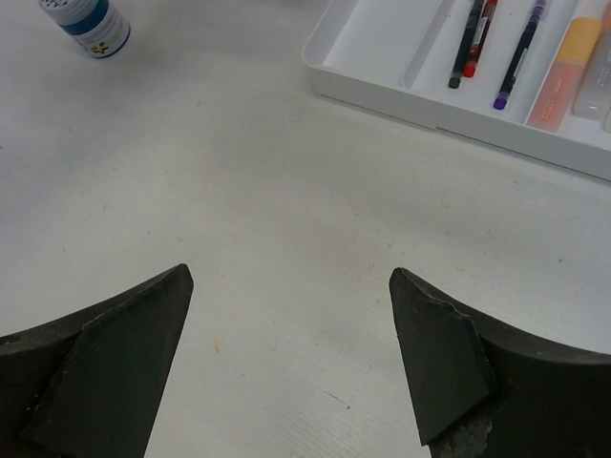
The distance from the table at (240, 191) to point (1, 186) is three hundred fourteen millimetres.
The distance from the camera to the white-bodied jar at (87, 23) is four hundred eighteen millimetres.
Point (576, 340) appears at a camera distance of two hundred sixty-one millimetres.
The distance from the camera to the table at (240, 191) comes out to three hundred sixty-one millimetres.
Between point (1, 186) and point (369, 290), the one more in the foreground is point (369, 290).
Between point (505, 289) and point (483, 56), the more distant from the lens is point (483, 56).
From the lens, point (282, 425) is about two hundred ninety-two millimetres away.
